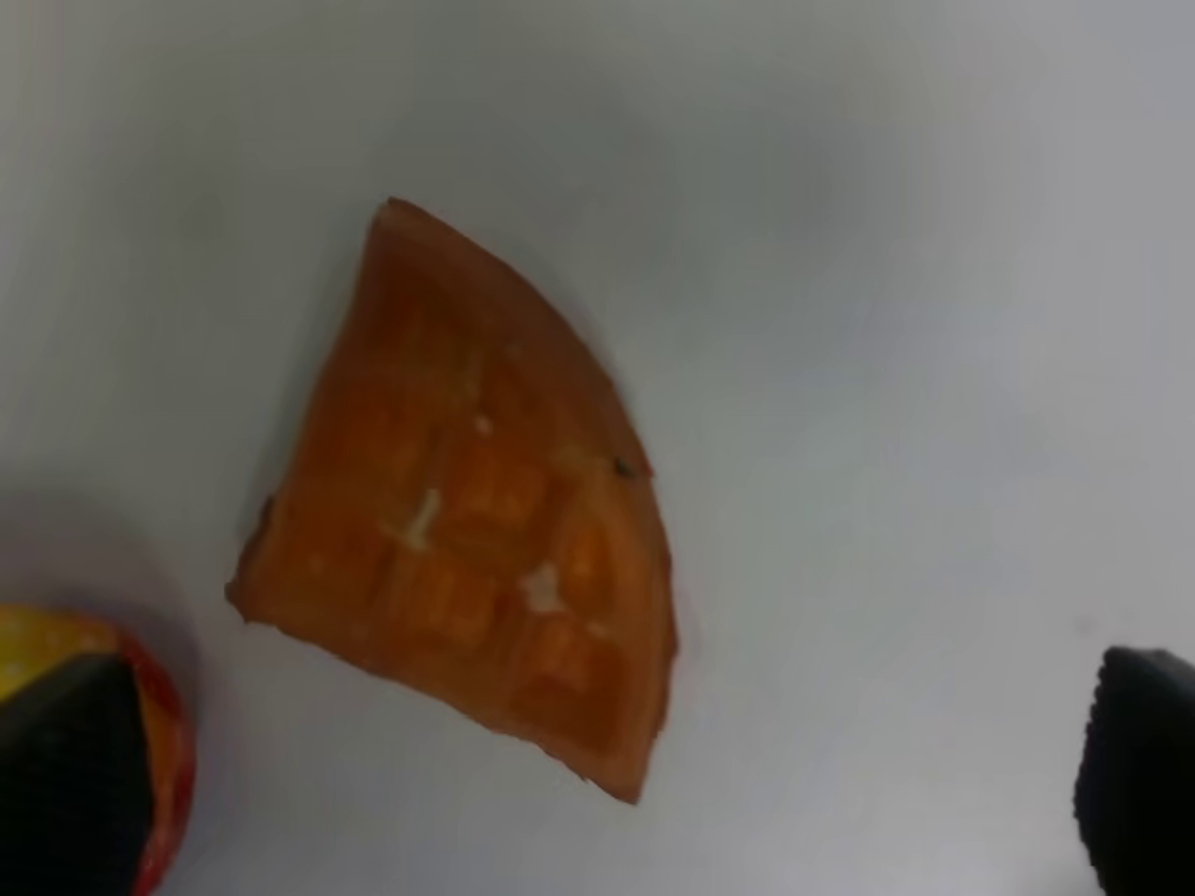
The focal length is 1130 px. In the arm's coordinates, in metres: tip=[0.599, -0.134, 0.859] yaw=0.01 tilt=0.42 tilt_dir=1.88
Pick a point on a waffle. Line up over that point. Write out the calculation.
Waffle: pixel (462, 540)
Spot straight below the gripper: (654, 630)
Offset right in the picture ≈ -0.030 m
Offset up in the picture ≈ 0.015 m
Picture right, in the arm's axes = (cos(yaw), sin(yaw)) = (cos(0.01), sin(0.01)) = (1.000, 0.010)
Picture up, in the arm's axes = (-sin(yaw), cos(yaw)) = (-0.010, 1.000)
Move = offset right × picture right + offset up × picture up = -0.030 × (1.000, 0.010) + 0.015 × (-0.010, 1.000) = (-0.030, 0.015) m
Goal = tip + move = (0.599, -0.134) + (-0.030, 0.015) = (0.569, -0.119) m
Distance to move = √((-0.030)² + 0.015²) = 0.034 m
Lined up before the move (within 0.02 m)? 0.034 ≥ 0.02, so no
